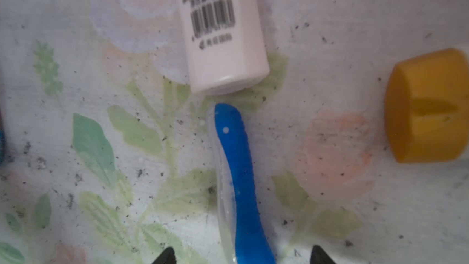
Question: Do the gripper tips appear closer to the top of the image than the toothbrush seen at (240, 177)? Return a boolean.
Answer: false

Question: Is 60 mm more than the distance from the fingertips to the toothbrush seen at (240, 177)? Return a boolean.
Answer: true

